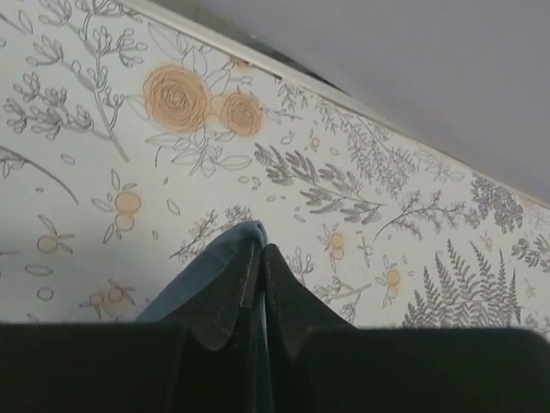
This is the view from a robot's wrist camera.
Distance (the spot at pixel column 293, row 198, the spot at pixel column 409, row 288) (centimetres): 12.0
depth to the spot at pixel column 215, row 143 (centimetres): 24.7
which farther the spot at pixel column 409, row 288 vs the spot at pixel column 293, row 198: spot at pixel column 409, row 288
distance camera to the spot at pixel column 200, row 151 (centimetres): 24.2
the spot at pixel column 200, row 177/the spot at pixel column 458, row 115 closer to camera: spot at pixel column 200, row 177
